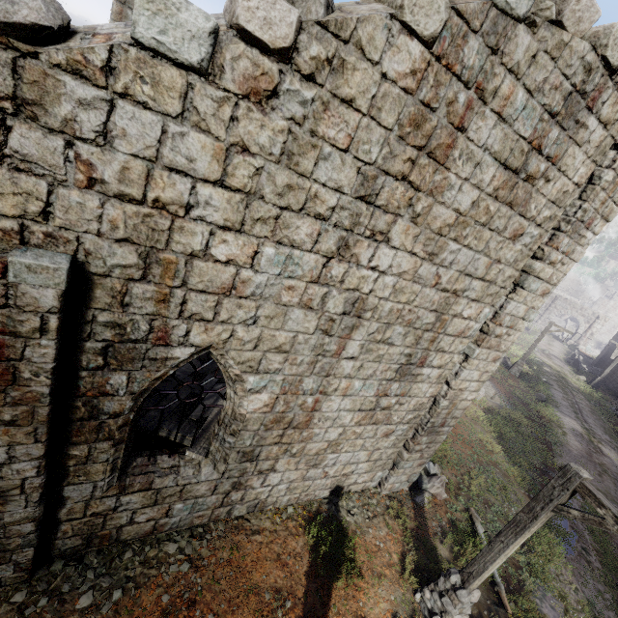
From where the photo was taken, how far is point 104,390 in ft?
14.6

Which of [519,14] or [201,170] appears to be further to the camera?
[519,14]

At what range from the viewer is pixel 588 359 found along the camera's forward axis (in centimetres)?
3991

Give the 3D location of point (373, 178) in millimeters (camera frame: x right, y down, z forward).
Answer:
(925, -1884, 4449)

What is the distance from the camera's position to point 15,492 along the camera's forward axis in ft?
14.0

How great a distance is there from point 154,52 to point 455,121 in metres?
3.93

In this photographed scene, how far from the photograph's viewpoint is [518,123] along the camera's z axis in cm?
493

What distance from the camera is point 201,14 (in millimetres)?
2826

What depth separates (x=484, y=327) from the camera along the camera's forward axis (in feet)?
24.8

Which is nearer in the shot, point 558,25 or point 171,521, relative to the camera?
point 558,25

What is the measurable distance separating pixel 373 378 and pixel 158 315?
4639mm

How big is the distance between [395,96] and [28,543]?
27.7 feet

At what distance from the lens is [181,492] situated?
6.24m

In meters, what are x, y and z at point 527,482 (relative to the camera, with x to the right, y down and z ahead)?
(8.70, 6.89, 12.29)

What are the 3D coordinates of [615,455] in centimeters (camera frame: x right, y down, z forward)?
(1744, 832, 1758)

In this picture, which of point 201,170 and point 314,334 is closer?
point 201,170

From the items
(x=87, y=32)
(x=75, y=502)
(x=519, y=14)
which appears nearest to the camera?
(x=87, y=32)

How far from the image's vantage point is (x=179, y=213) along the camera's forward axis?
12.0 ft

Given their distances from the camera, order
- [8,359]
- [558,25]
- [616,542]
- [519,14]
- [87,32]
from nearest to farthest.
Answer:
[87,32] → [8,359] → [519,14] → [558,25] → [616,542]

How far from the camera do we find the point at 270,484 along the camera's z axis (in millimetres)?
7379

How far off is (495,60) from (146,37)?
14.5ft

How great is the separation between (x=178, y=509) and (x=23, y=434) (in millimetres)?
3738

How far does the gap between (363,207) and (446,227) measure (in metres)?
1.85
